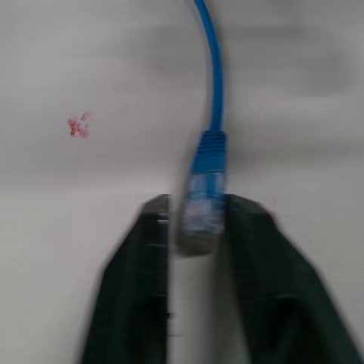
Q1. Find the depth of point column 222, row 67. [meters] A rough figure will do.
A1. 0.12

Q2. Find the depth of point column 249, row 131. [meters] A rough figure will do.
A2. 0.11

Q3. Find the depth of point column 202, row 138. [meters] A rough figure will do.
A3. 0.10

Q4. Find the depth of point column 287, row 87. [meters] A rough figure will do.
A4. 0.12

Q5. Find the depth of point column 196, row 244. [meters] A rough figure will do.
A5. 0.09

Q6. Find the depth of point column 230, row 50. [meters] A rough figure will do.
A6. 0.12

